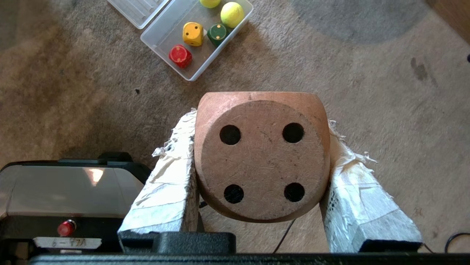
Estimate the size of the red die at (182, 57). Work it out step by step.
Real size ~ 5.8 cm
Opposite edges: (172, 48), (189, 63)
Size in the image = sqrt((189 - 172)**2 + (63 - 48)**2) = 23 px
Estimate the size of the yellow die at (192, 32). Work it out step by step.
Real size ~ 6.0 cm
Opposite edges: (192, 22), (192, 45)
Size in the image = 45 - 22 = 23 px
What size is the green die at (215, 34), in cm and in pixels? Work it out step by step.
Real size ~ 5.3 cm
Opposite edges: (210, 40), (224, 26)
Size in the image = sqrt((224 - 210)**2 + (40 - 26)**2) = 20 px
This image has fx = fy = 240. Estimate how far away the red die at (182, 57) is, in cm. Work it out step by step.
Distance = focal length * real size / size in the image = 240 * 5.8 / 23 = 60.5 cm
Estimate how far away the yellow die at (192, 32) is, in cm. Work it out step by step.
Distance = focal length * real size / size in the image = 240 * 6.0 / 23 = 62.6 cm
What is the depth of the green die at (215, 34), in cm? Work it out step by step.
Distance = focal length * real size / size in the image = 240 * 5.3 / 20 = 63.6 cm
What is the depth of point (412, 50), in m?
0.702
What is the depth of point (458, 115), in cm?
71.5
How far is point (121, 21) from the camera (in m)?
0.682
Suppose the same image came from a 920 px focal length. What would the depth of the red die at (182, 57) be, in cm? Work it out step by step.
Distance = focal length * real size / size in the image = 920 * 5.8 / 23 = 232.0 cm
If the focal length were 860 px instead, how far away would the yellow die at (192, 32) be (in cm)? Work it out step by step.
Distance = focal length * real size / size in the image = 860 * 6.0 / 23 = 224.3 cm
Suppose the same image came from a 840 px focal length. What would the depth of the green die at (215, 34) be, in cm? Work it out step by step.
Distance = focal length * real size / size in the image = 840 * 5.3 / 20 = 222.6 cm
